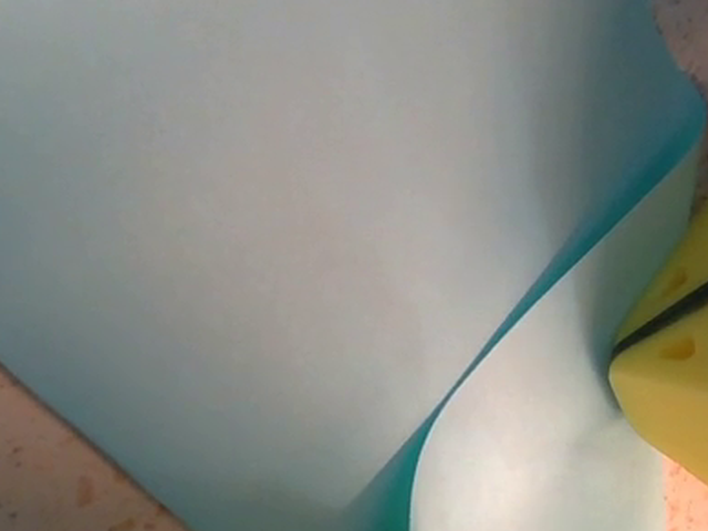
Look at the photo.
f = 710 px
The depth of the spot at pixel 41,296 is 7.0 cm.
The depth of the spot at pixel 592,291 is 10.5 cm.
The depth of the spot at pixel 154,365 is 7.6 cm.
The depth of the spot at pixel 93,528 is 7.3 cm.
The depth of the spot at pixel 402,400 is 9.0 cm.
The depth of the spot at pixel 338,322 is 8.6 cm.
